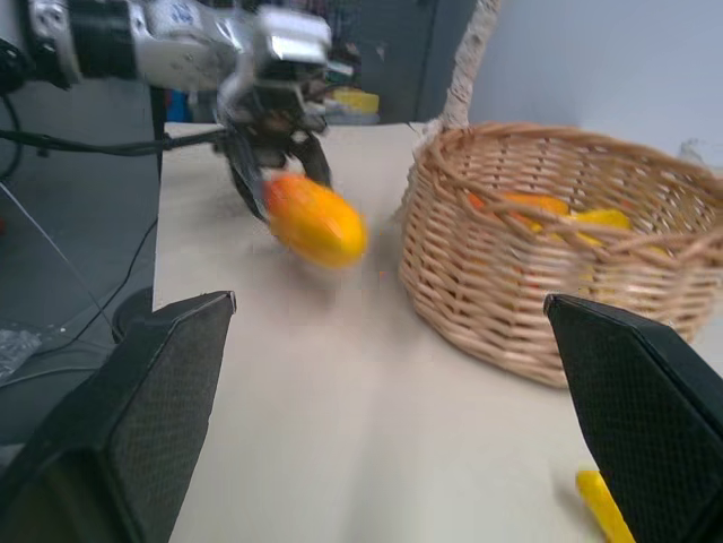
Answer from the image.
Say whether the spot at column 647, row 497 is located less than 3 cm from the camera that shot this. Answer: No.
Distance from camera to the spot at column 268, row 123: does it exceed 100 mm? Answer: Yes.
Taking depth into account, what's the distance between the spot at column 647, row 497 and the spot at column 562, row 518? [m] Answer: 0.151 m.
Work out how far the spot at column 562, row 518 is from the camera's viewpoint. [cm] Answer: 19.1 cm.
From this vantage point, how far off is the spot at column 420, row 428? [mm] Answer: 223 mm.
